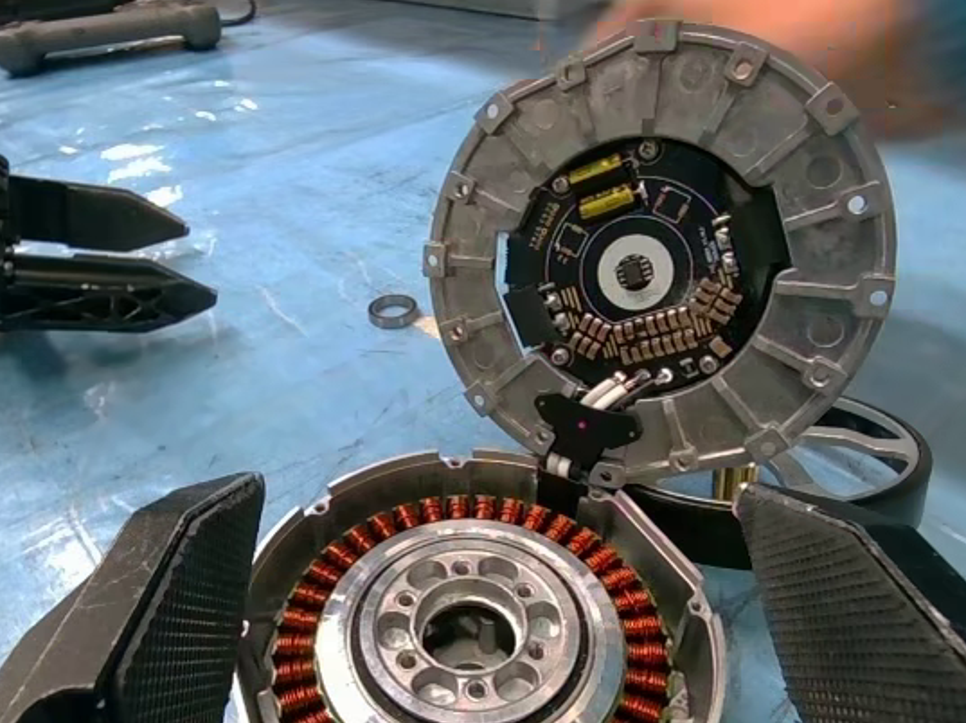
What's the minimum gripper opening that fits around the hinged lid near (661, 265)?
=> 9.0 cm
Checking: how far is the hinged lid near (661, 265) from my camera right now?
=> 14.7 cm
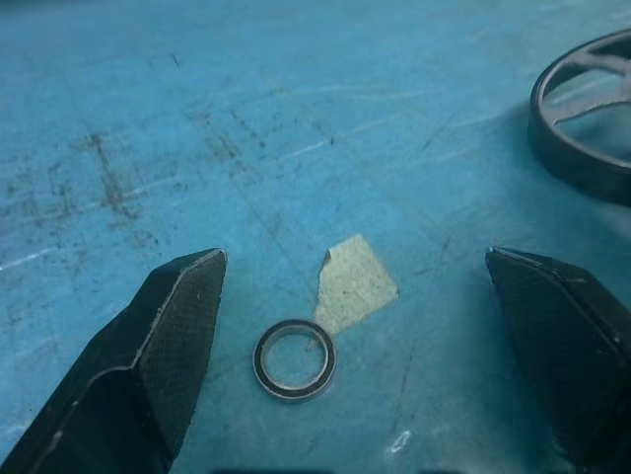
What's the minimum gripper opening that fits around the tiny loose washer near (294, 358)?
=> 2.0 cm
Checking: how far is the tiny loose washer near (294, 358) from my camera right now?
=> 9.8 cm
